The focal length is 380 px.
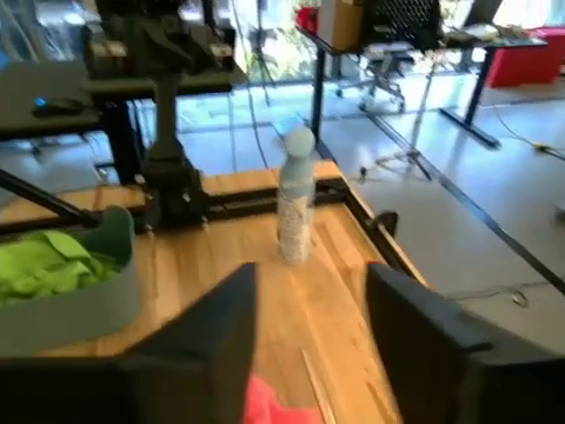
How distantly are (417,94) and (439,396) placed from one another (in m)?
4.21

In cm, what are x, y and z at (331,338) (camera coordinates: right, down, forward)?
(7.4, 19.1, 57.6)

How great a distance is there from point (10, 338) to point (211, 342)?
55.9 centimetres

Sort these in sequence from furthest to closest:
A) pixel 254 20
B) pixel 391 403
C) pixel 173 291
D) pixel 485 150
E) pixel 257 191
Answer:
pixel 254 20, pixel 485 150, pixel 257 191, pixel 173 291, pixel 391 403

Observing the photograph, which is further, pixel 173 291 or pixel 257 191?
pixel 257 191

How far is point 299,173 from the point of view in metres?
0.59

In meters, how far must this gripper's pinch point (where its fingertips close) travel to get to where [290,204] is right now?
0.51

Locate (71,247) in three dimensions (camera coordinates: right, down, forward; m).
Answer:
(-0.310, 0.053, 0.556)

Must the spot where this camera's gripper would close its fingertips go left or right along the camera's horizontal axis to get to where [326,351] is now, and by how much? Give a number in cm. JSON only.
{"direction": "right", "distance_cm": 5.4}

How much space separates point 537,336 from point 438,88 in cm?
313.4

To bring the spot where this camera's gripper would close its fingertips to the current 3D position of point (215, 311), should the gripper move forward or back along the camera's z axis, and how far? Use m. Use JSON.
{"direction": "back", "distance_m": 0.035}

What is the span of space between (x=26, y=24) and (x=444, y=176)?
301.6cm

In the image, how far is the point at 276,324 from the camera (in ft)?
1.94

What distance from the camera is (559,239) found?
2.15m

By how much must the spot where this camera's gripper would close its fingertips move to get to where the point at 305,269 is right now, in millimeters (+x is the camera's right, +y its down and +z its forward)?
(31, 85, 583)

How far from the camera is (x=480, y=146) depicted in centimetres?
306.8

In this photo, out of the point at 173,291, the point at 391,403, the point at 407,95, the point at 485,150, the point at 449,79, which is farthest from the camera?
the point at 449,79

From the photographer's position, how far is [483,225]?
224.2 centimetres

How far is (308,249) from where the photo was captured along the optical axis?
699 millimetres

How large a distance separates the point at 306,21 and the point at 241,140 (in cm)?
97.8

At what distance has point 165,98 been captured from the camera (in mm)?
677

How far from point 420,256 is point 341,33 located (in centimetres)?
140.4

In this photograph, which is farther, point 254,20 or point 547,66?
point 547,66

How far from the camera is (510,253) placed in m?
2.05

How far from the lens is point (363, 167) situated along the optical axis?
2746 millimetres

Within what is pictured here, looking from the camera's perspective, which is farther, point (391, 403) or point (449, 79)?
point (449, 79)

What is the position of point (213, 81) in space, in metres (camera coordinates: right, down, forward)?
(-0.202, -0.382, 1.120)
